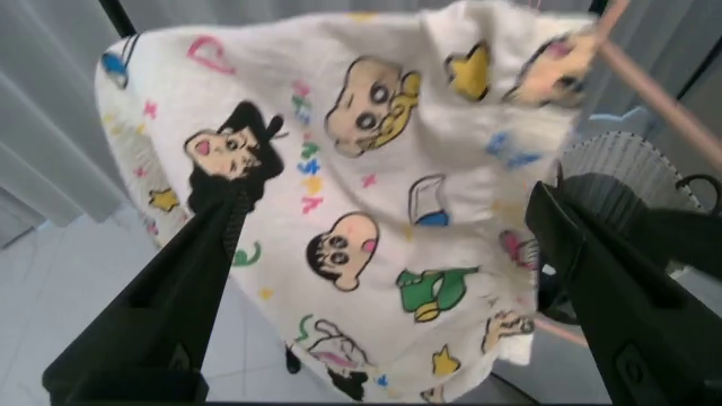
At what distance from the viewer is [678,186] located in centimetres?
89.2

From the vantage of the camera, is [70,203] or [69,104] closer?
[69,104]

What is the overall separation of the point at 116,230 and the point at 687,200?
190.6 cm

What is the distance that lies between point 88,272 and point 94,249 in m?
0.101

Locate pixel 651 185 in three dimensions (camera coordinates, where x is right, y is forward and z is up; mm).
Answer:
(798, 994, 58)

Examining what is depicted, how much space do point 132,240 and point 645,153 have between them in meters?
1.792

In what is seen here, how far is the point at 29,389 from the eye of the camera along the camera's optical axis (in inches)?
45.56

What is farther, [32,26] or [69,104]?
[69,104]

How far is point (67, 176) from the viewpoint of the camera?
4.508ft

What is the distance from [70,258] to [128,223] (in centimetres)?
23.8

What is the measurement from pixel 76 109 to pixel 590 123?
80.29 inches

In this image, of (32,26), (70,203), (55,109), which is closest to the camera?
(32,26)

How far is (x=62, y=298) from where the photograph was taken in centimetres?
134.5

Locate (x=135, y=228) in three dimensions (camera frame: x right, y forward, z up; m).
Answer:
(-0.926, 1.512, -0.090)

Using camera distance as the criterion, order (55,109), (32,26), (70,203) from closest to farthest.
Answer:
(32,26)
(55,109)
(70,203)

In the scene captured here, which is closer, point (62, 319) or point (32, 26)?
point (32, 26)

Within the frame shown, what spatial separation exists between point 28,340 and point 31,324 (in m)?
0.060

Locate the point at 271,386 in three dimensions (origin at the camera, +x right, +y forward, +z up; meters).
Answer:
(-0.267, 1.110, -0.546)

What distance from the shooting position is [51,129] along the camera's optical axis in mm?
1211

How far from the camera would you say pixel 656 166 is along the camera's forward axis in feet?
3.177

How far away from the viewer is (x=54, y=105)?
3.804 feet

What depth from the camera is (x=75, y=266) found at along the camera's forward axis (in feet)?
4.663

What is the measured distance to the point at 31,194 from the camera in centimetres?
140.3
